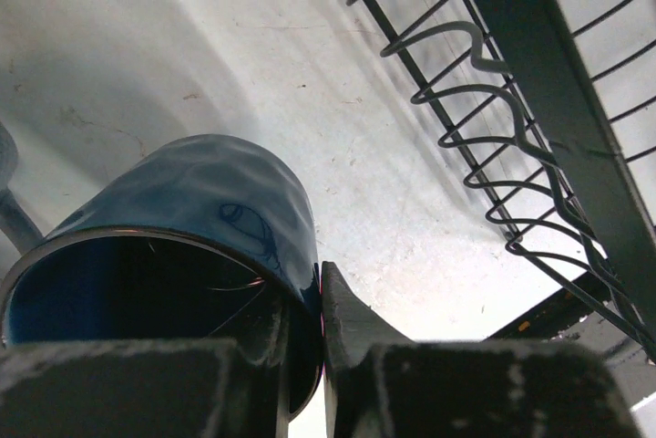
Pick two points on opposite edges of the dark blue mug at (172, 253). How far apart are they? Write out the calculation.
True size ≈ 6.9 cm
Opposite edges: (58, 226), (319, 289)
Size in pixels = √((319 - 58)² + (289 - 226)²) = 268 px
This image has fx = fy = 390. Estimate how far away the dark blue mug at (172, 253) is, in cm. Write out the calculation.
Depth = focal length · true size / size in pixels = 390 · 6.9 / 268 = 10.0 cm
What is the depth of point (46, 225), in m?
0.20
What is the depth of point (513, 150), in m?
0.23
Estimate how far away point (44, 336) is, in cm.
11.7
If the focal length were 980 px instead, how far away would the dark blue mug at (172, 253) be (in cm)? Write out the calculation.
Depth = focal length · true size / size in pixels = 980 · 6.9 / 268 = 25.2 cm
